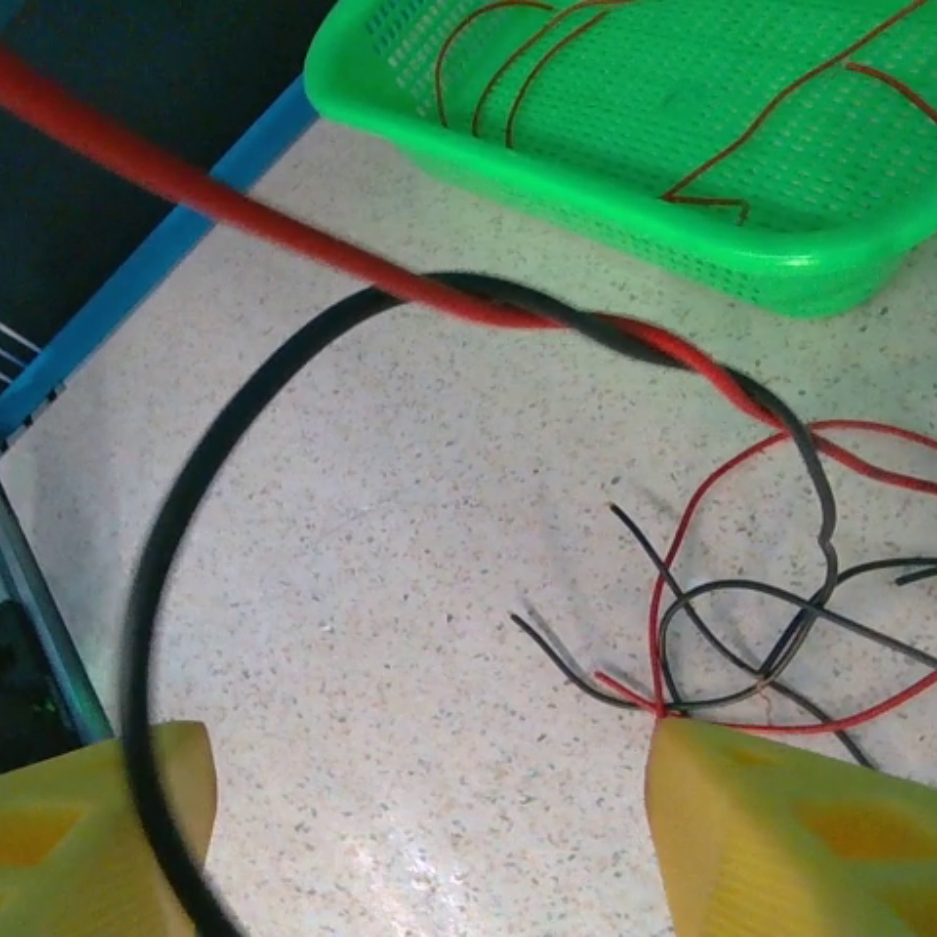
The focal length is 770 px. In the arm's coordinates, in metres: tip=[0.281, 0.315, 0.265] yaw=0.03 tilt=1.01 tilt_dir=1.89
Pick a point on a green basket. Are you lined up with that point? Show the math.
Green basket: at (848, 176)
Where the gripper would land if it went straight down: (694, 839)
Gap right in the picture ≈ 0.123 m
Gap up in the picture ≈ 0.289 m
Picture right, in the arm's axes = (cos(yaw), sin(yaw)) = (cos(0.03), sin(0.03)) = (1.000, 0.030)
Picture up, in the arm's axes = (-sin(yaw), cos(yaw)) = (-0.030, 1.000)
Move = gap right × picture right + gap up × picture up = 0.123 × (1.000, 0.030) + 0.289 × (-0.030, 1.000) = (0.114, 0.293) m
Target = tip + move = (0.281, 0.315) + (0.114, 0.293) = (0.395, 0.608) m
Length of the move = √(0.114² + 0.293²) = 0.314 m
Lined up (within 0.02 m)? 0.314 ≥ 0.02, so no
